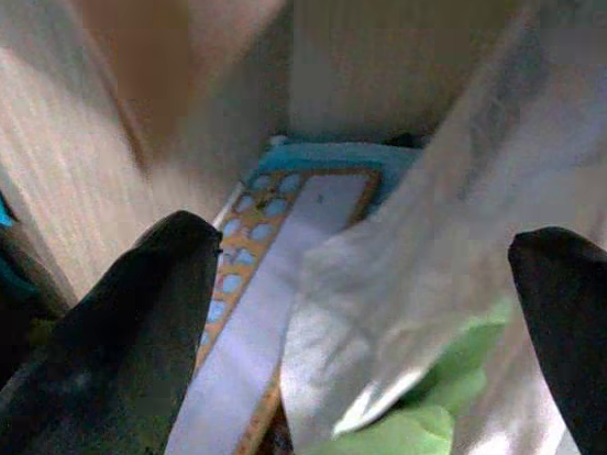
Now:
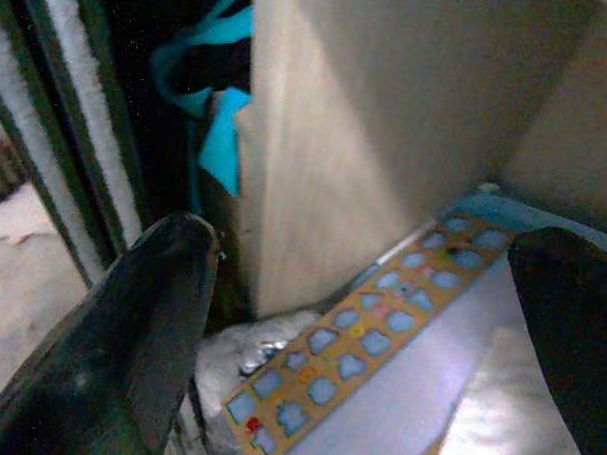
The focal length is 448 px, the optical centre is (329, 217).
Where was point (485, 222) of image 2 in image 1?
[283, 170]
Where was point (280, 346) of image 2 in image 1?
hidden
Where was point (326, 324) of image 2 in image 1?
hidden
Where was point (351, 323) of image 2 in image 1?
hidden
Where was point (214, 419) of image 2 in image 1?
hidden
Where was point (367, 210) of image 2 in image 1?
[163, 195]
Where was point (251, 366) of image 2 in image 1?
hidden
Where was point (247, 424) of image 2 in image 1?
hidden
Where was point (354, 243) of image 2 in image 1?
hidden
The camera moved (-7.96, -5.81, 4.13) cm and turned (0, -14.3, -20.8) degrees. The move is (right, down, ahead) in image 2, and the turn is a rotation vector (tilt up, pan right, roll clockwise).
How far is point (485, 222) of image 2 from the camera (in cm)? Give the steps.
In image 1: (283, 170)
Lens distortion: small
Corrected for the turn = (283, 170) rotated by (0, 14.3, 20.8) degrees = (413, 176)
Shift in x = 413 − 485 = -72 px
Pixels from centre = 413 − 329 = 84 px
Depth = (focal length × move right − pixels from centre × move ahead) / shift = (448 × (-7.96) − 84 × 4.13) / (-72) = (-3566.08 − 346.92) / (-72) = -3913 / (-72) = 54.3 cm
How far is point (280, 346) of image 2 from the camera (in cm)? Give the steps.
In image 1: hidden, so can't triangulate
Depth by eye ≈ 50.9 cm
